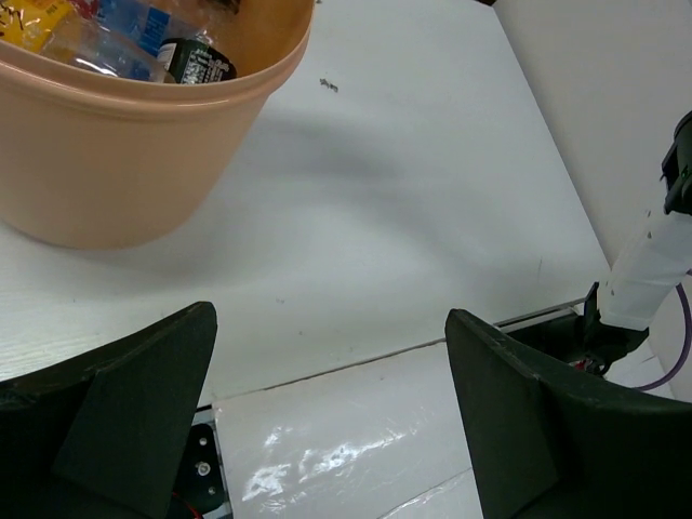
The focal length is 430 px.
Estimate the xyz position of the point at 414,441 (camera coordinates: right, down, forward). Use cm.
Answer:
(7.7, 19.9, 47.3)

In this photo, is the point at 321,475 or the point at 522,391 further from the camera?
the point at 321,475

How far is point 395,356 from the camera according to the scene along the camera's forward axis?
1.637 feet

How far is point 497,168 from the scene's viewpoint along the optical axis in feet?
2.467

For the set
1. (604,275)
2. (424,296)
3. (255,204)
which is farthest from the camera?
(604,275)

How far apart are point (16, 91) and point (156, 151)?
0.226 feet

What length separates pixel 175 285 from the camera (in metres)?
0.403

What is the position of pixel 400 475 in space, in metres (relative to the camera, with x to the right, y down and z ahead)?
(0.058, 0.226, 0.450)

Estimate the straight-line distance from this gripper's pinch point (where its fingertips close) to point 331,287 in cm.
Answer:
34.2

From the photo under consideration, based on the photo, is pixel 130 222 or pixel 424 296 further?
pixel 424 296

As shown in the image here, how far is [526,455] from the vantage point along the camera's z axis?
0.082 m

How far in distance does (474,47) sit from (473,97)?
6.04 inches

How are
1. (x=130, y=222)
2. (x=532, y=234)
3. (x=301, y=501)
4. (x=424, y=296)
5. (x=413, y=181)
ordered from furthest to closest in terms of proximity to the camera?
(x=532, y=234) > (x=413, y=181) > (x=424, y=296) > (x=301, y=501) > (x=130, y=222)

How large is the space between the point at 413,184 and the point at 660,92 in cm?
51.8

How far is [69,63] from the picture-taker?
0.708ft

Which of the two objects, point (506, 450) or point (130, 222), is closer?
point (506, 450)

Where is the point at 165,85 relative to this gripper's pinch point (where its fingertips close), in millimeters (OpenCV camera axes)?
(-74, -96, 38)

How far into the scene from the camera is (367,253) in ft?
1.752

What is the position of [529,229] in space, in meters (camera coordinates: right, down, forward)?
(0.318, -0.059, 0.736)

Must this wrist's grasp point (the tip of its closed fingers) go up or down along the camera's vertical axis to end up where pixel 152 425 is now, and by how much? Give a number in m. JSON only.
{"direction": "down", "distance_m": 0.023}

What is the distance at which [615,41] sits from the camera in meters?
0.807

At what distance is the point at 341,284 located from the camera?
0.499 meters

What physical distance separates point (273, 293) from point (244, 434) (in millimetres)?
141

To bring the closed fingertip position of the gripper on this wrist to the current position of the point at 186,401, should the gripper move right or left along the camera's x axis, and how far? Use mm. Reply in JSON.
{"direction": "left", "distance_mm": 40}

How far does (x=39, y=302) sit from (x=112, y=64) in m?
0.208

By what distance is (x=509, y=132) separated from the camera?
0.815 meters

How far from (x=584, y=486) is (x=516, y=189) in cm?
76.0
